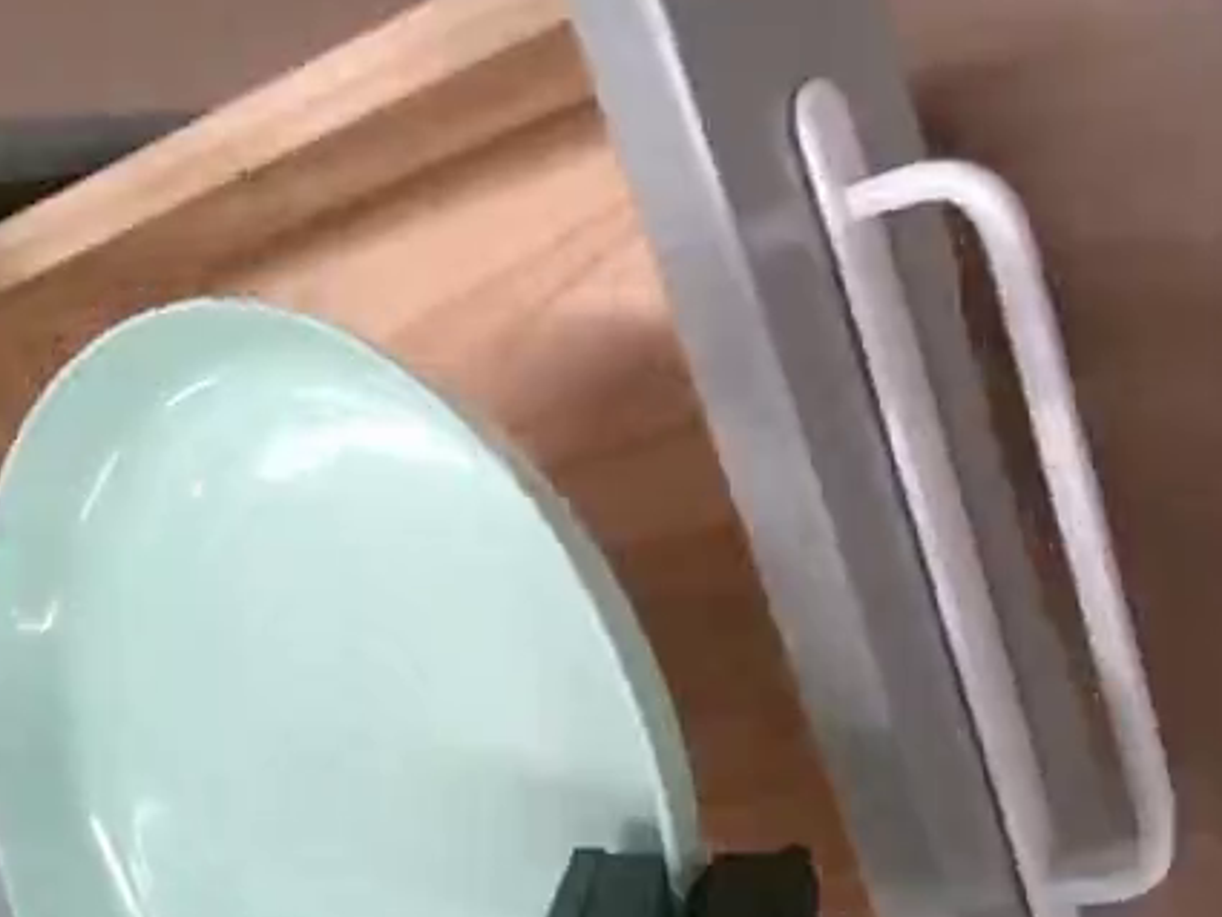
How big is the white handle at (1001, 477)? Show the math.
Real size ≈ 16.4 cm
Edge pixels: (908, 164), (1128, 899)
Size in pixels = √((1128 - 908)² + (899 - 164)²) = 767 px
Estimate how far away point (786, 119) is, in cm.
20.9
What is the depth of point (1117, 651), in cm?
23.5
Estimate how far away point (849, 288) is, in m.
0.218
